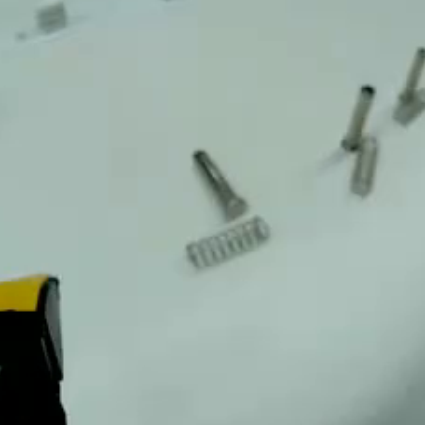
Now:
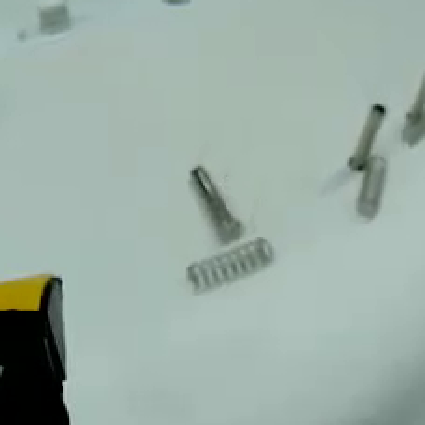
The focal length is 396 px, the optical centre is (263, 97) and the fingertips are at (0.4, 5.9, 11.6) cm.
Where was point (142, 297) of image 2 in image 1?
[144, 279]
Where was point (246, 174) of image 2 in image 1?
[244, 157]
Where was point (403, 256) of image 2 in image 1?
[399, 234]
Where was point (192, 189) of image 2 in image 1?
[195, 171]
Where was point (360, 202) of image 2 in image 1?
[354, 181]
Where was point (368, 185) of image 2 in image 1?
[361, 165]
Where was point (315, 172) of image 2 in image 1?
[310, 153]
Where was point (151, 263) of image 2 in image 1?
[151, 249]
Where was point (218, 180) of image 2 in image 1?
[219, 163]
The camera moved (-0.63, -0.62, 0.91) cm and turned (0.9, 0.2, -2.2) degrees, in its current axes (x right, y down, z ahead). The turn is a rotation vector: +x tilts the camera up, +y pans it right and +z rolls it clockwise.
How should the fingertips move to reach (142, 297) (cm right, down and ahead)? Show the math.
Match in image 1: (144, 279)
Lens distortion: too large to triangulate
Estimated depth ~ 20.0 cm
Right of the camera ~ -7.0 cm
Down from the camera ~ 11.5 cm
From the fingertips = (right, down, depth) - fingertips = (-7.0, 11.5, 20.0) - (0.4, 5.9, 11.6) = (-7.4, 5.6, 8.4) cm
Would closing now pinch that exact spot? no
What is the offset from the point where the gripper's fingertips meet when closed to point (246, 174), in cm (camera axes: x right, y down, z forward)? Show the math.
Match in image 1: (244, 157)
Lens distortion: small
Corrected for the turn = (244, 157) rotated by (-0.9, -0.2, 2.2) degrees = (240, 163)
Shift in y = 163 - 174 = -11 px
Pixels from centre = 163 - 97 = 66 px
Depth = (focal length * move down - pixels from centre * move ahead) / shift = (396 * (-0.62) - 66 * 0.91) / (-11) = (-245.52 - 60.06) / (-11) = -305.58 / (-11) = 27.8 cm
Right of the camera = (x - centre x) * depth / focal length = (246 - 263) * 27.8 / 396 = -1.2 cm
Down from the camera = (y - centre y) * depth / focal length = (174 - 97) * 27.8 / 396 = 5.4 cm
From the fingertips = (right, down, depth) - fingertips = (-1.2, 5.4, 27.8) - (0.4, 5.9, 11.6) = (-1.6, -0.5, 16.2) cm
Would closing now pinch that exact spot? no
